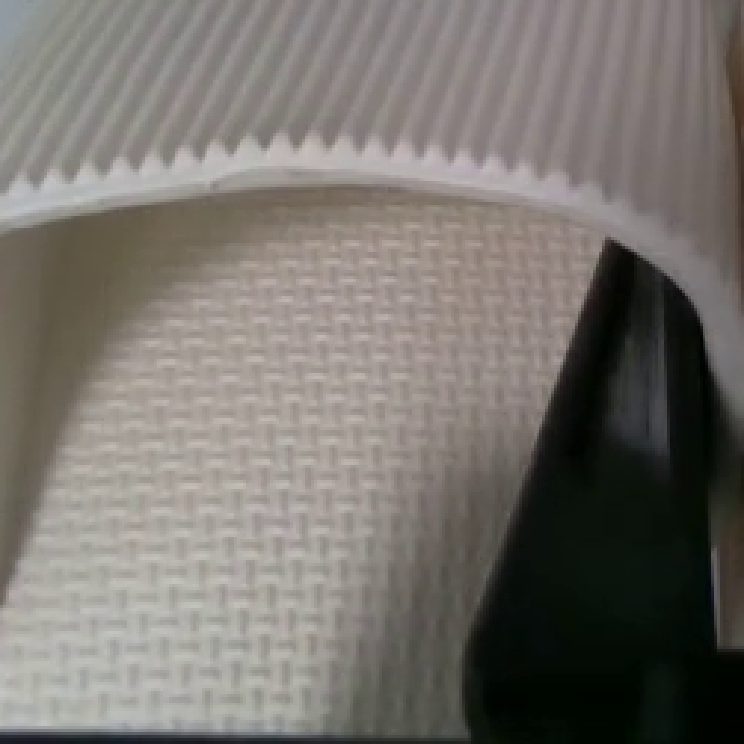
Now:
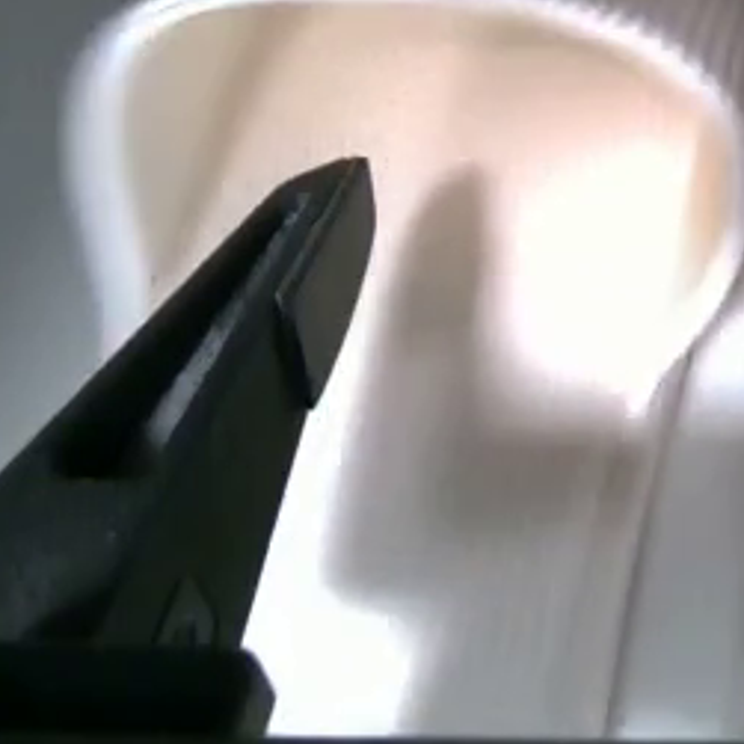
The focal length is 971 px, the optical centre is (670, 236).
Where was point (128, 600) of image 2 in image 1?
on the gripper
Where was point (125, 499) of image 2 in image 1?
on the gripper
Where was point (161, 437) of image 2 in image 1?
on the gripper
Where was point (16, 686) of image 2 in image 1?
on the gripper
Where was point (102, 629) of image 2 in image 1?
on the gripper
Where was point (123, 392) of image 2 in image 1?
on the gripper
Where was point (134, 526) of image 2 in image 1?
on the gripper
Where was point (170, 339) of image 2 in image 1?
on the gripper
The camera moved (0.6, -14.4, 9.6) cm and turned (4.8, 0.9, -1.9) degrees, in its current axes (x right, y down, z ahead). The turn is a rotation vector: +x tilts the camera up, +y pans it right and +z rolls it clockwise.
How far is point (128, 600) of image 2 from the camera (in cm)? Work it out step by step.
In image 1: it moves with the camera, so can't triangulate
Depth ≈ 6.7 cm
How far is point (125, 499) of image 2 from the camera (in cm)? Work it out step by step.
In image 1: it moves with the camera, so can't triangulate
Depth ≈ 7.2 cm
